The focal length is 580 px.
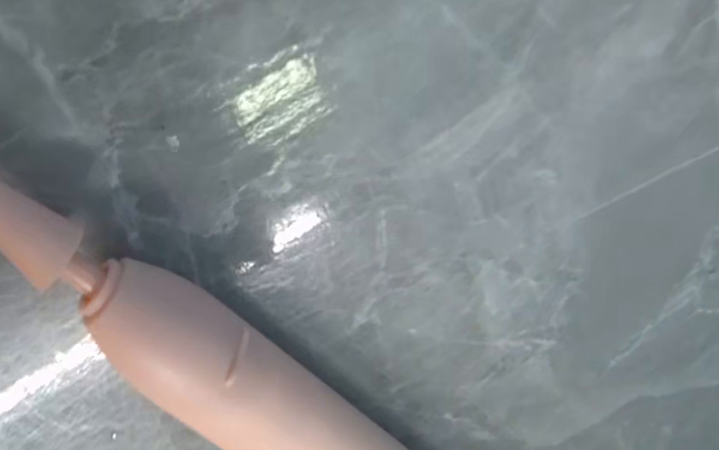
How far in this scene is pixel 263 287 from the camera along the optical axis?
0.447 ft

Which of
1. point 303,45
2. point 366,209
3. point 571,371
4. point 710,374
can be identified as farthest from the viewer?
point 710,374

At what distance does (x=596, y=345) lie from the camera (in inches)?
7.32

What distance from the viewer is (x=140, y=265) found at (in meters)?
0.112

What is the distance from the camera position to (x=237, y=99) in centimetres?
11.8

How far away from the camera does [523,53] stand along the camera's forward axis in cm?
14.3

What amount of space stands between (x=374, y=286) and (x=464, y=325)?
30mm

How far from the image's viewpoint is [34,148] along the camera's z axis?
0.341 feet

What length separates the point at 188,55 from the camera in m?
0.111

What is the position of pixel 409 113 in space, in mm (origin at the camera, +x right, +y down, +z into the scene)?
(10, -24, 136)

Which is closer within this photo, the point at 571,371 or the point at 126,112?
the point at 126,112

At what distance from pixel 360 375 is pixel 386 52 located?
0.077 meters

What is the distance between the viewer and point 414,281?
15.3 centimetres

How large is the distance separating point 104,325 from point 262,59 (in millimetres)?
60

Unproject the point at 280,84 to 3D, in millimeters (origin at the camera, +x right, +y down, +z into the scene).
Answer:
(-17, -28, 121)

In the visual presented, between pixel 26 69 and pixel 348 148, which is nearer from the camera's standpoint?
pixel 26 69

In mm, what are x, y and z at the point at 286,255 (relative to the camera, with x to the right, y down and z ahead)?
(-18, 6, 136)

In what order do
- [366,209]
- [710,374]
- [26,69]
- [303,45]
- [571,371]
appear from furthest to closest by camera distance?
[710,374]
[571,371]
[366,209]
[303,45]
[26,69]

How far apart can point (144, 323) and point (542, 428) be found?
127mm

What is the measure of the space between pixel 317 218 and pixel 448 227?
0.113 feet

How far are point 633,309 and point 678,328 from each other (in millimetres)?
18

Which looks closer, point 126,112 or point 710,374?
point 126,112

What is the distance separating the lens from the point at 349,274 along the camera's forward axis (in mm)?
145
